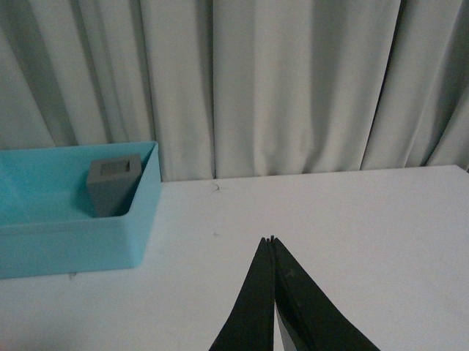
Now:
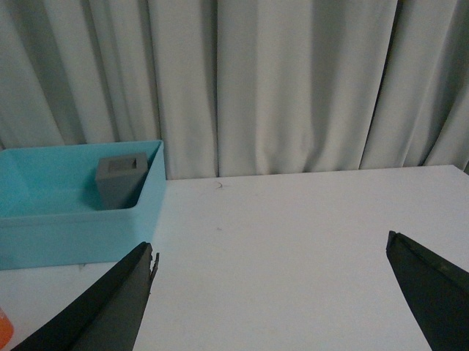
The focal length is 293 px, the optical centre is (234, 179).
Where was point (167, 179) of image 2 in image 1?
[162, 181]
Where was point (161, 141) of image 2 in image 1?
[155, 142]
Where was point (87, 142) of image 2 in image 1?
[78, 143]
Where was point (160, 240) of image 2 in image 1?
[154, 247]
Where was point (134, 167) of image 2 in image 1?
[127, 170]
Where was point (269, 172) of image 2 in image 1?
[267, 173]
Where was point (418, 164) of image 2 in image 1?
[421, 164]
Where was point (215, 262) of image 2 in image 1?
[212, 270]
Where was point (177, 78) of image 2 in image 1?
[172, 77]
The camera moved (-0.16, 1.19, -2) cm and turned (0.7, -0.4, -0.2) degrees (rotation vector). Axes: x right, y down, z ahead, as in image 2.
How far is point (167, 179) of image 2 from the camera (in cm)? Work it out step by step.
Match in image 1: (162, 181)
Lens distortion: small
With the camera's turn undone = (162, 181) rotated by (-0.7, 0.4, 0.2) degrees = (164, 184)
Shift in y = 184 − 179 = 5 px, too small to triangulate
Estimated depth ≈ 65.4 cm
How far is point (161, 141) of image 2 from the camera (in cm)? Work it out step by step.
Match in image 1: (155, 142)
Lens distortion: small
With the camera's turn undone = (155, 142) rotated by (-0.7, 0.4, 0.2) degrees = (157, 145)
Shift in x = 157 − 161 = -4 px, too small to triangulate
Estimated depth ≈ 58.4 cm
